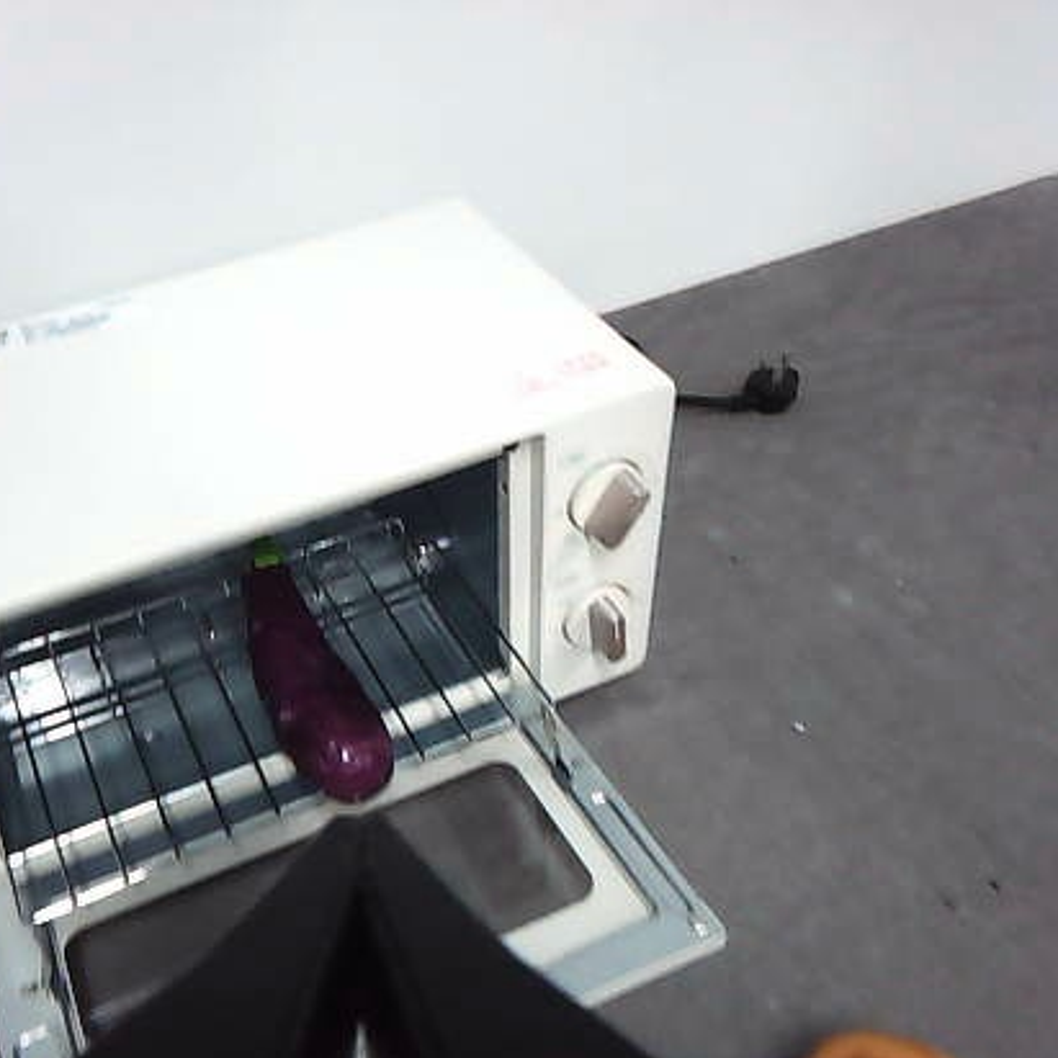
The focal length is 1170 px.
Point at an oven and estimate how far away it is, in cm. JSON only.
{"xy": [212, 415], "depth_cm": 50.3}
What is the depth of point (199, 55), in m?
0.695
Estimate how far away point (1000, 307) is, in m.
0.872
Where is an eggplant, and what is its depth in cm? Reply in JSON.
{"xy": [317, 704], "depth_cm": 49.6}
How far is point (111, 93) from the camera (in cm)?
69.1
